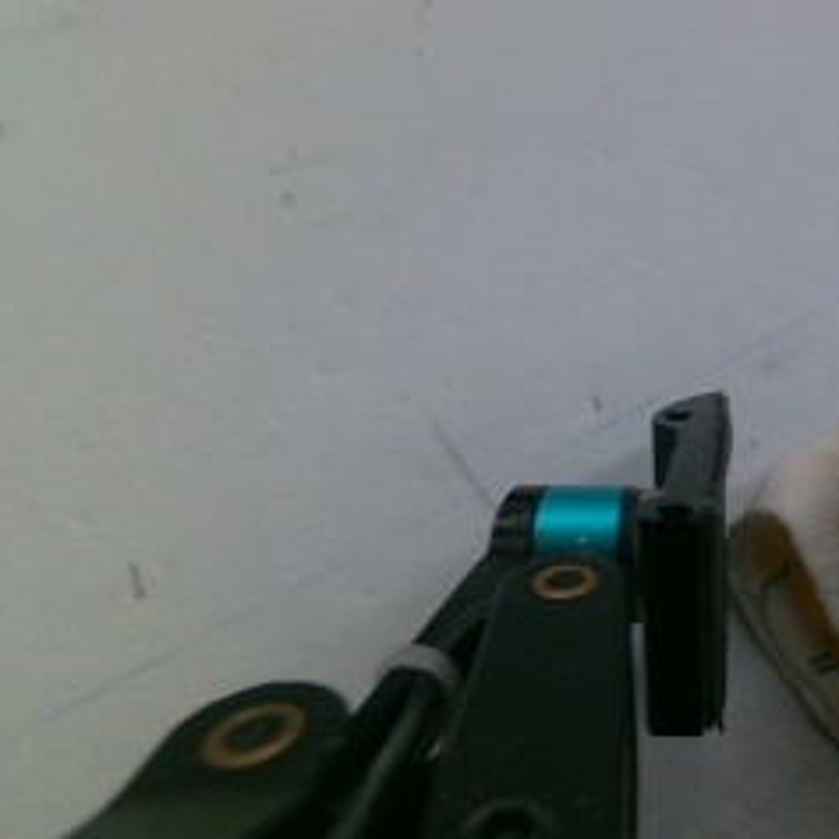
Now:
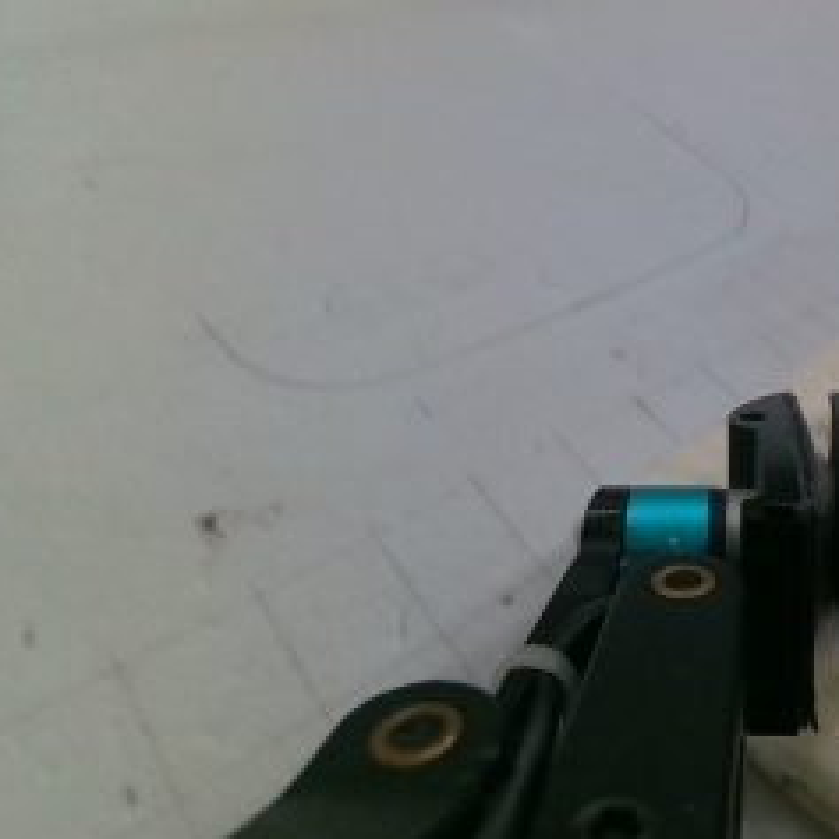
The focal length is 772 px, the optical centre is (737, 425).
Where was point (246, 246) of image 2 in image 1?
[482, 293]
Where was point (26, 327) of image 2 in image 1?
[231, 442]
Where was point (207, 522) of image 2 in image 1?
hidden
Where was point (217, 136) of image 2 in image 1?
[431, 105]
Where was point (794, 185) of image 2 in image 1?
out of view
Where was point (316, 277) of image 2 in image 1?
[577, 349]
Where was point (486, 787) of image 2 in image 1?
on the gripper
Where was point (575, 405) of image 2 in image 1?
out of view
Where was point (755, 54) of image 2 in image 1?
out of view
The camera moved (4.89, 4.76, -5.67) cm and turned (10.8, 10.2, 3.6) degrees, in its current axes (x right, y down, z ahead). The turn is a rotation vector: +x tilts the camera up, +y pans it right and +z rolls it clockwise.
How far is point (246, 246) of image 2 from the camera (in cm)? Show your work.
In image 1: (482, 293)
Lens distortion: small
Without the rotation = (482, 293) rotated by (-10.8, -10.2, -3.6) degrees = (319, 457)
Disparity in y = 457 - 246 = 211 px
Pixels from centre = 457 - 425 = 32 px
Depth = (focal length * move down - pixels from centre * move ahead) / disparity = (772 * 4.76 - 32 * (-5.67)) / 211 = (3674.72 - (-181.44)) / 211 = 3856.16 / 211 = 18.3 cm
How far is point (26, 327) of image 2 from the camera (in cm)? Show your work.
In image 1: (231, 442)
Lens distortion: small
Without the rotation = (231, 442) rotated by (-10.8, -10.2, -3.6) degrees = (-6, 648)
Disparity in y = 648 - 327 = 321 px
Pixels from centre = 648 - 425 = 223 px
Depth = (focal length * move down - pixels from centre * move ahead) / disparity = (772 * 4.76 - 223 * (-5.67)) / 321 = (3674.72 - (-1264.41)) / 321 = 4939.13 / 321 = 15.4 cm
